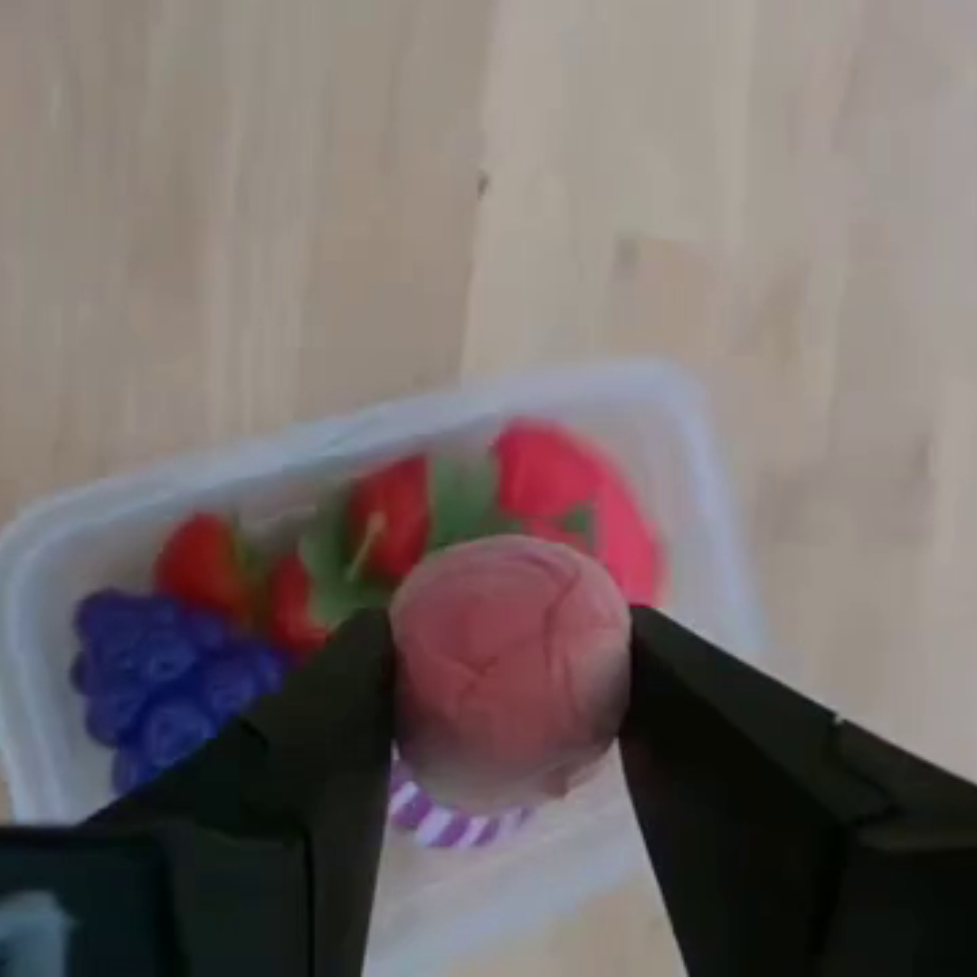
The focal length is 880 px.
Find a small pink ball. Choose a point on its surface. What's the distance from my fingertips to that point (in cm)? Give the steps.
Where the fingertips would meet: pixel (500, 643), depth ≈ 10.9 cm
Small pink ball: pixel (506, 611), depth ≈ 9.2 cm
Forward = object depth − fingertip depth = 9.2 − 10.9 = -1.7 cm
Right of the fingertips ≈ -0.1 cm
Down from the fingertips ≈ -0.6 cm
Total distance = √(forward² + right² + down²) = √((-1.7)² + (-0.1)² + (-0.6)²) = 1.8 cm
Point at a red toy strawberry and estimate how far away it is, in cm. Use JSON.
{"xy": [565, 497], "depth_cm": 21.3}
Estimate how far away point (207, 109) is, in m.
0.222
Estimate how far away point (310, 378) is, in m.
0.234
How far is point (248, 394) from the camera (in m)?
0.228
